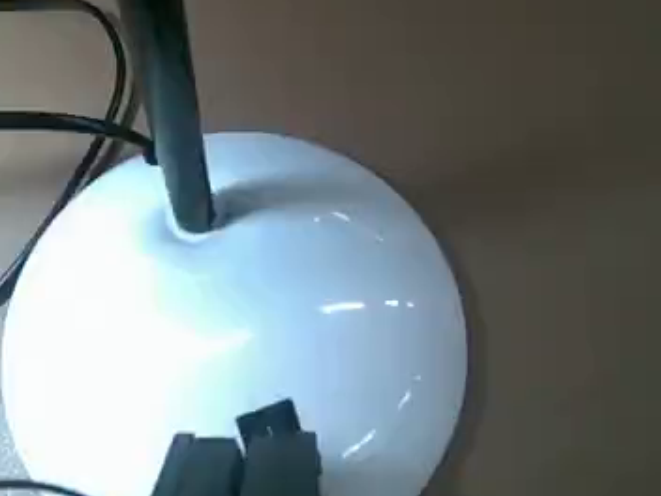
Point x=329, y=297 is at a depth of 218 millimeters.
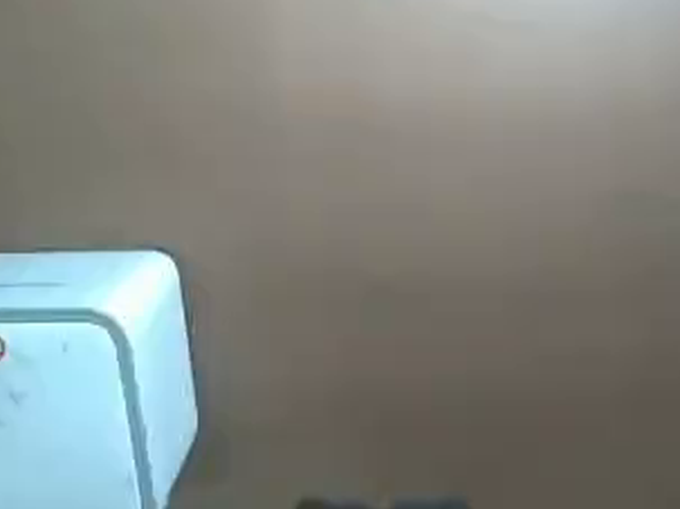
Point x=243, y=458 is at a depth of 624 millimeters.
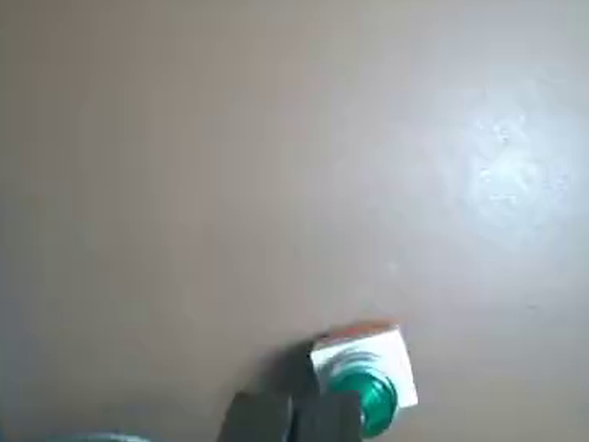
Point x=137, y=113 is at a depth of 299 millimeters.
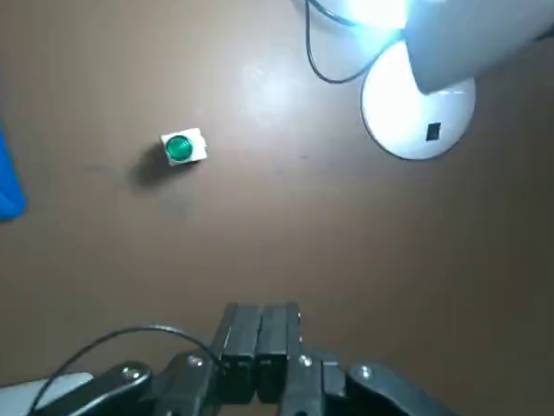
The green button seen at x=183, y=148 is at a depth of 320 millimeters.
